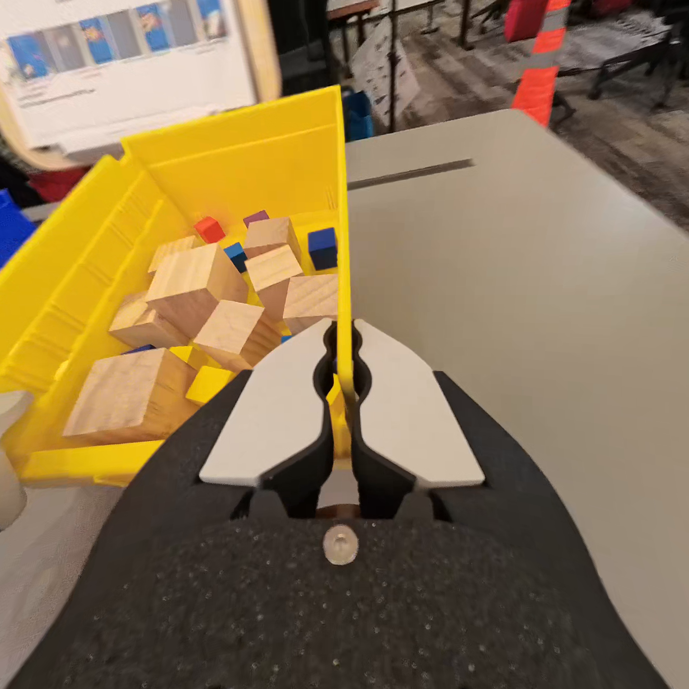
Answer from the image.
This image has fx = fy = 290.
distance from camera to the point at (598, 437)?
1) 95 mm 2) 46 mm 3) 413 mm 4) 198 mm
4
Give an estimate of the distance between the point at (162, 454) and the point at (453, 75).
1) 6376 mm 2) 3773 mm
2
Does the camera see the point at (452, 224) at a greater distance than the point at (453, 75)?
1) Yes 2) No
2
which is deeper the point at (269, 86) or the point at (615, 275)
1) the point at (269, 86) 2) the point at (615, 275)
1
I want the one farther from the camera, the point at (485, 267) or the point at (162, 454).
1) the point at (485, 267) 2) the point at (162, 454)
1
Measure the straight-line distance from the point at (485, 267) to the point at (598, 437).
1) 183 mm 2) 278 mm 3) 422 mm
1
